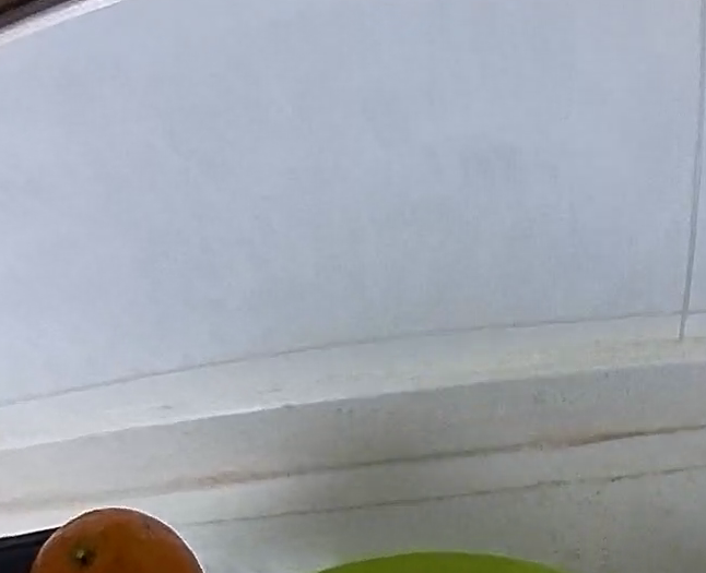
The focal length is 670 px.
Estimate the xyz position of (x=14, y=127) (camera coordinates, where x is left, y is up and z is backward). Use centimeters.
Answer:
(15.4, 8.2, -27.8)

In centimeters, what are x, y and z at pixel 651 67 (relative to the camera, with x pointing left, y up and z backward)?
(-12.2, 10.2, -26.2)

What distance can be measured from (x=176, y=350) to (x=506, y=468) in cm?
17.6

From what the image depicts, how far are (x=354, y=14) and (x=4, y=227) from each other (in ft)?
0.61

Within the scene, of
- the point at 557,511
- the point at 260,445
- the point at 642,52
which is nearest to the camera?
the point at 642,52

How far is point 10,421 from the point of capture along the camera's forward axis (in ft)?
1.14

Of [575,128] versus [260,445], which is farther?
[260,445]

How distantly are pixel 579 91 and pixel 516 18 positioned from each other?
0.137 feet

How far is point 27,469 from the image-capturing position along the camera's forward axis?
0.35 m

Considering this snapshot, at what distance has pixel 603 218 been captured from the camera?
294 millimetres

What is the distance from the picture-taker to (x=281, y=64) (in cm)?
27.0

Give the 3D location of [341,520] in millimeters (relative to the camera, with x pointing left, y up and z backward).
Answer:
(6, -111, -309)

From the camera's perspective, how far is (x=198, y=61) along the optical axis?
26.8cm

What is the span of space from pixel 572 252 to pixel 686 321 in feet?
0.25

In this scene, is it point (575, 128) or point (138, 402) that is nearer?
point (575, 128)

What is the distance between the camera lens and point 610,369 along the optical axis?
31.2 cm

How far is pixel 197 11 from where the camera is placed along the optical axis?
259mm

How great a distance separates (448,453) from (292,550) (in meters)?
0.10

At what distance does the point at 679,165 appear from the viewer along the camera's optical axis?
11.02 inches

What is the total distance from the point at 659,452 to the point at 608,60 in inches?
7.73

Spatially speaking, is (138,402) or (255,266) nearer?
(255,266)

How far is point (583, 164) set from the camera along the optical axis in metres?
0.28

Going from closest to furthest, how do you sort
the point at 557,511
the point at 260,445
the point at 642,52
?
the point at 642,52, the point at 557,511, the point at 260,445
